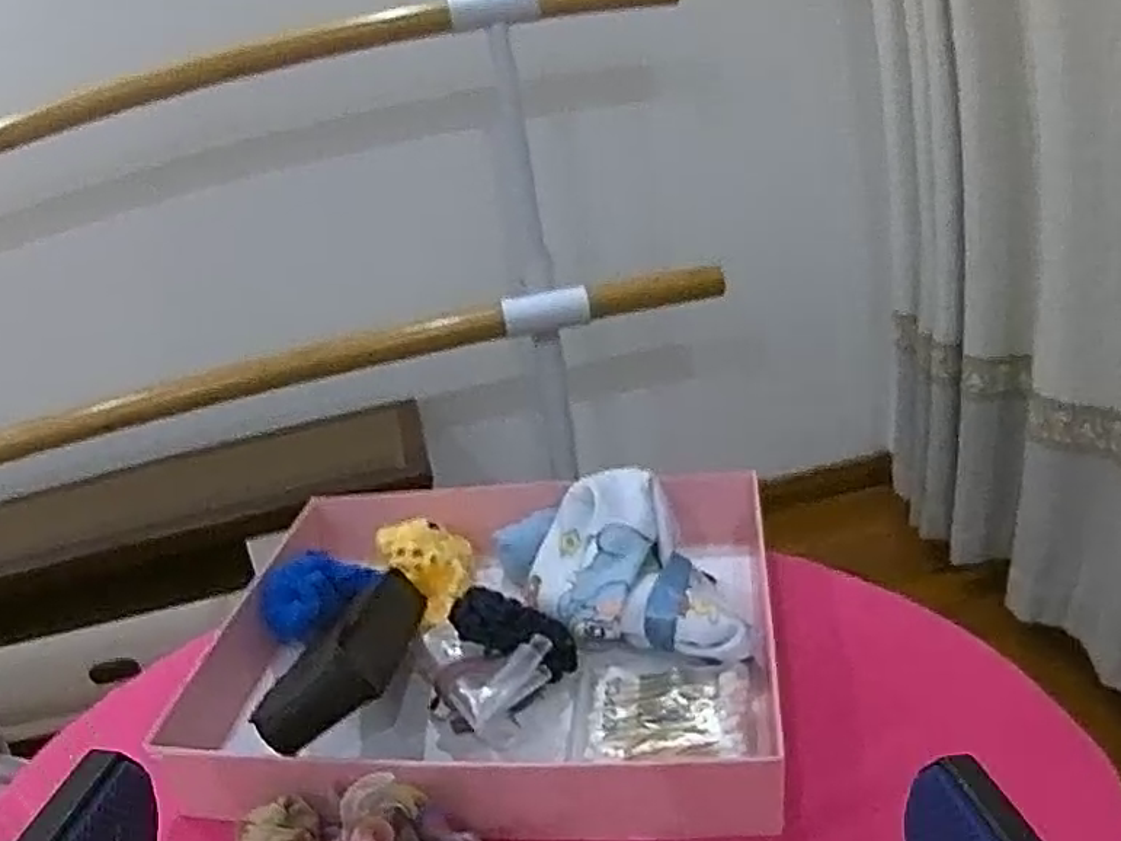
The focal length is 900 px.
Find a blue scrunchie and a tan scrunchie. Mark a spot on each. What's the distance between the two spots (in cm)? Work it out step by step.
Blue scrunchie: pixel (303, 590), depth ≈ 47.4 cm
Tan scrunchie: pixel (279, 837), depth ≈ 33.2 cm
Gap across the image ≈ 8.9 cm
Depth gap = 47.4 - 33.2 = 14.2 cm
Distance = √(gap across the image² + depth gap²) = √(8.9² + 14.2²) = 16.8 cm
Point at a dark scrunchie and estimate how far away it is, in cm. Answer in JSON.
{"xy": [519, 624], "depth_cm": 40.9}
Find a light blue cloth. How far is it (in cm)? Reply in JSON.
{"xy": [624, 571], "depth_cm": 41.8}
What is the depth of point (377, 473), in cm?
134.8
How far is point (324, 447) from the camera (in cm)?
146.3
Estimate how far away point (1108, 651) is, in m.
1.143
